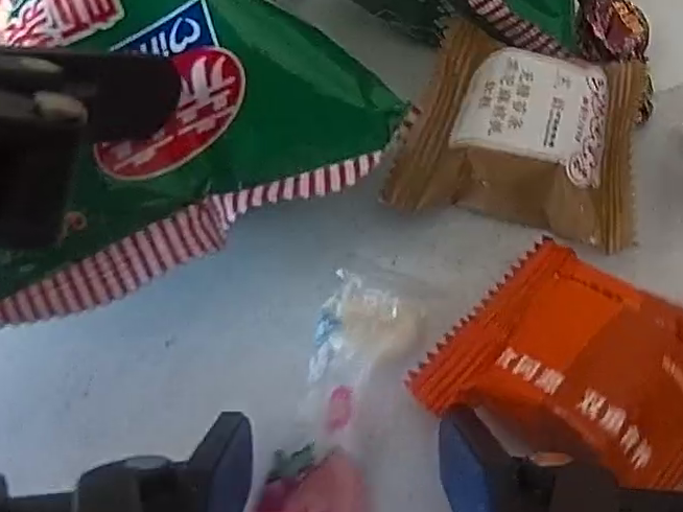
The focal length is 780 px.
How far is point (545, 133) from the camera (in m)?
0.19
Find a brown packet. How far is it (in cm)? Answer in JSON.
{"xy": [525, 138], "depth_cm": 19.0}
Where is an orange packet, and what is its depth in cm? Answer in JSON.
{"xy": [571, 355], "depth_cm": 16.2}
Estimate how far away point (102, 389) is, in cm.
19.5
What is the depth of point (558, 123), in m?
0.19
